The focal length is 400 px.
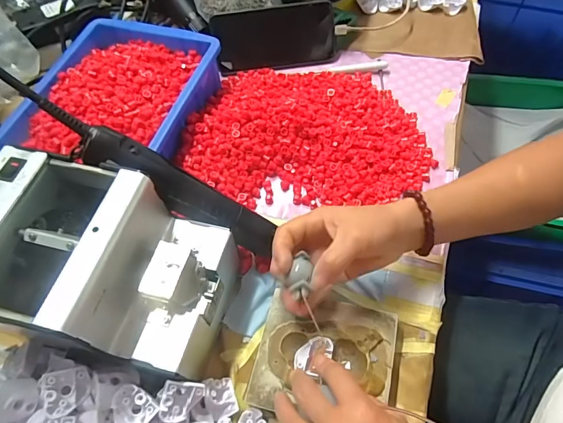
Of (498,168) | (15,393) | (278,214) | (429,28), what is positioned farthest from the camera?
(429,28)

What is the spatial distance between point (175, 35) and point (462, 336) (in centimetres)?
49.9

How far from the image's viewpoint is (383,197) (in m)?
0.441

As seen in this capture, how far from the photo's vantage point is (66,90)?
477 millimetres

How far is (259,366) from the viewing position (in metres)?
0.342

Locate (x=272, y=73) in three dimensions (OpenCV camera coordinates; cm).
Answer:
(-1.2, -19.0, 55.7)

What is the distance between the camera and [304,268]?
1.042 feet

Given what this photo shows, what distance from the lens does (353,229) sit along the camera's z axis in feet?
1.037

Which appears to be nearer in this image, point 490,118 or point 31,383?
point 31,383

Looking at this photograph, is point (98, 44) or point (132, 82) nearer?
point (132, 82)

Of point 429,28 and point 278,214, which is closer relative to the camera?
point 278,214

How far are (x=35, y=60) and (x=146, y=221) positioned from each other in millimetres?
339

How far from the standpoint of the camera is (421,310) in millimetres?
380

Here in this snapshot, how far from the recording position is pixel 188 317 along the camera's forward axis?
0.314 m

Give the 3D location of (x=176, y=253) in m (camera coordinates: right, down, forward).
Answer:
(-0.083, 0.033, 0.320)

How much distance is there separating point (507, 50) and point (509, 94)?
0.605 feet

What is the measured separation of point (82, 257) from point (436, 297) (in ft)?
1.026

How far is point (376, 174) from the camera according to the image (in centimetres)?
45.3

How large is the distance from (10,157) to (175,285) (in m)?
0.164

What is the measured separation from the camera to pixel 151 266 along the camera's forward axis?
311 mm

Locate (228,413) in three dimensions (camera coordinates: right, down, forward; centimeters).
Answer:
(-4.4, 16.9, 33.2)

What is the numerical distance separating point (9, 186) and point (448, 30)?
59.8 centimetres

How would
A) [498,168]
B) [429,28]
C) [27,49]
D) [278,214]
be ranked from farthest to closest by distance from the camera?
[429,28] > [27,49] > [278,214] > [498,168]
